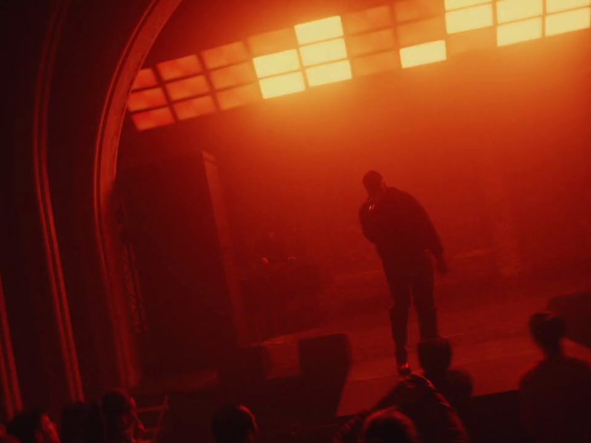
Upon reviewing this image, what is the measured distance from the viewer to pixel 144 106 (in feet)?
34.8

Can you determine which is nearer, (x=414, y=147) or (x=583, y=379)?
(x=583, y=379)

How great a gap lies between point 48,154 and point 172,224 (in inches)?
68.9

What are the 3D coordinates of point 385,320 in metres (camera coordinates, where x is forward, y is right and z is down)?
(10.36, 1.23, 1.35)

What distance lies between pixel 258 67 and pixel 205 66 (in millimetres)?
719

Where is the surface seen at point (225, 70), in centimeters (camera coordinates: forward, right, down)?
(1027, -94, -204)

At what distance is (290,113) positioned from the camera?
11.2 m

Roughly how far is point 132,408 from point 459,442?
201cm

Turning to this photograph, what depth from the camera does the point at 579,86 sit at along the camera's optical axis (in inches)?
425

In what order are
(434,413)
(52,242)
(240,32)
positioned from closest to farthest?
(434,413)
(52,242)
(240,32)

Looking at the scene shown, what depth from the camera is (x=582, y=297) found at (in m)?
6.51

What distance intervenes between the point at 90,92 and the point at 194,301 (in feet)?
8.17

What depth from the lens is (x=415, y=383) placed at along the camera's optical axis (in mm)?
3316

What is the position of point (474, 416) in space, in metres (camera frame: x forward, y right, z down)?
(4.56, 1.07, 1.17)

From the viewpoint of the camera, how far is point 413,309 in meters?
10.7

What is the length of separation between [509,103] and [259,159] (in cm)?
374

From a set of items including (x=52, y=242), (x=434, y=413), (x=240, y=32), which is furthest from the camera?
(x=240, y=32)

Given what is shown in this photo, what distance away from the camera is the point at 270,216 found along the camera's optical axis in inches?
453

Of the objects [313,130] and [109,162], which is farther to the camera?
[313,130]

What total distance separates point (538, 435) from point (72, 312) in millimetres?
4523

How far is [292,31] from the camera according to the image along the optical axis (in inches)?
388

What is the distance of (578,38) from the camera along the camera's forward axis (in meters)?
10.5

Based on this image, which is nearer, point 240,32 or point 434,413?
point 434,413
